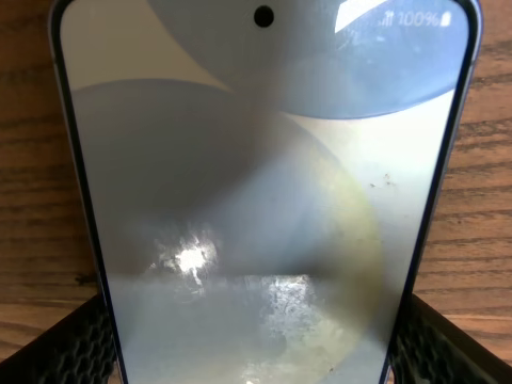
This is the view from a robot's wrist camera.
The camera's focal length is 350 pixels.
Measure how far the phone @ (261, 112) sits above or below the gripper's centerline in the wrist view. 6 cm up
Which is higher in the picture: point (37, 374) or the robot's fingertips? the robot's fingertips
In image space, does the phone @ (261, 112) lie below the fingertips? no
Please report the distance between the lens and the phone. 6 cm
